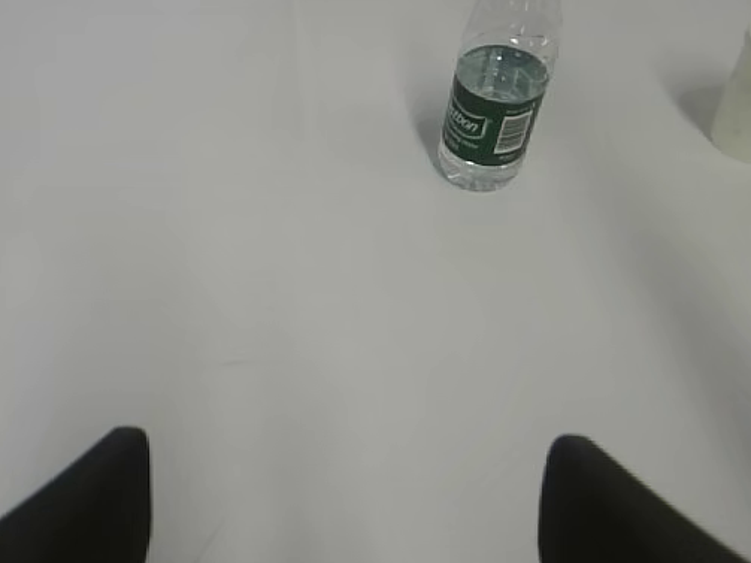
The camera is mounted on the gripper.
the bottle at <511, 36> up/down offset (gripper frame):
47 mm up
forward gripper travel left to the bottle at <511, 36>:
343 mm
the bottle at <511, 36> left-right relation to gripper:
Right
